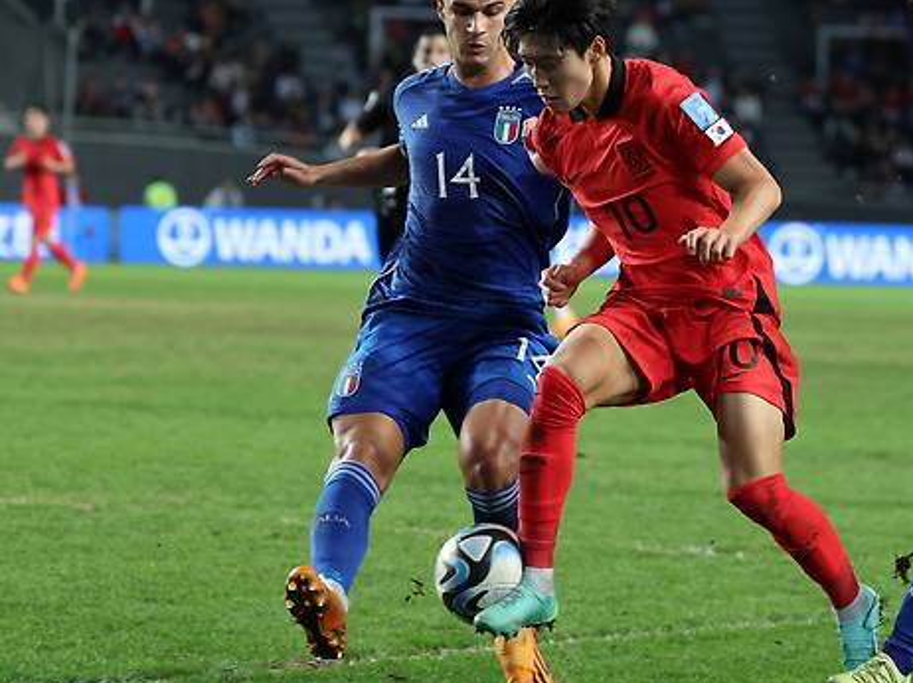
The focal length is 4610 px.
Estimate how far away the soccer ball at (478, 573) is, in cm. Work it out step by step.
Opposite edges: (472, 526), (472, 622)
Real size: about 26.6 cm
Size in the image = 622 - 526 = 96 px
Depth = focal length * real size / size in the image = 4610 * 26.6 / 96 = 1277.4 cm
